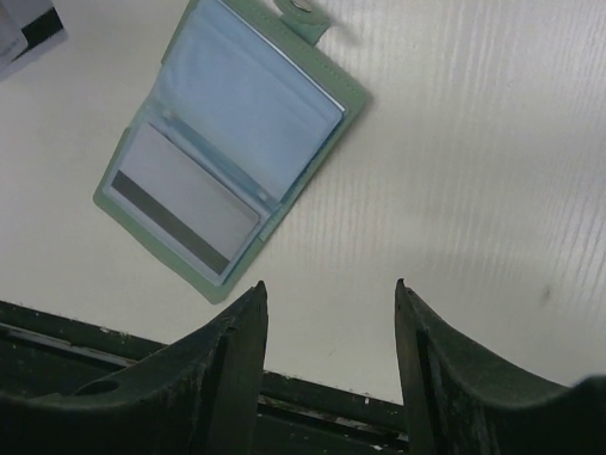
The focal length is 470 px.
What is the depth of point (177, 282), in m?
0.30
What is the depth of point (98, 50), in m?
0.27
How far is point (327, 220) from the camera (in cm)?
26.0
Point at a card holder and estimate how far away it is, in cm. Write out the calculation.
Location: (246, 109)
Opposite edges: (158, 77), (305, 183)
Span in the image = √((305 − 158)² + (183 − 77)²) = 181 px
Physical span ≈ 10.4 cm
Depth = focal length × physical span ÷ span in the image = 470 × 10.4 ÷ 181 = 27.0 cm
